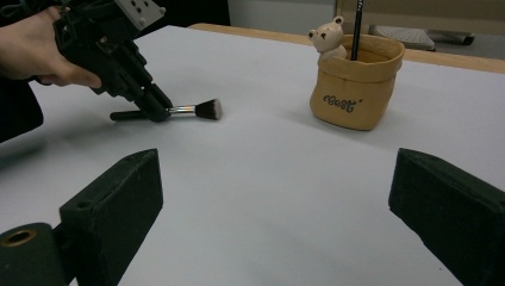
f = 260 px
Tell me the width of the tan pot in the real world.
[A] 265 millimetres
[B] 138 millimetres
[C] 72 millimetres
C
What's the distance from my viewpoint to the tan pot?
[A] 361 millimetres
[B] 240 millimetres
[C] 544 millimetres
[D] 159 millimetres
B
